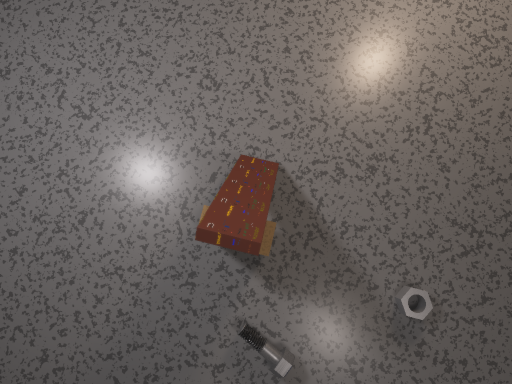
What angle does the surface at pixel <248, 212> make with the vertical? about 35 deg
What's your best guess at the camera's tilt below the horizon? about 80 deg
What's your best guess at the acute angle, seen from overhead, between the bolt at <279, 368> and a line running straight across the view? about 38 deg
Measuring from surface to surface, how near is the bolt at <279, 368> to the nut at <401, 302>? about 6.3 in
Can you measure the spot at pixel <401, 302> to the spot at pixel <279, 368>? about 7.4 in
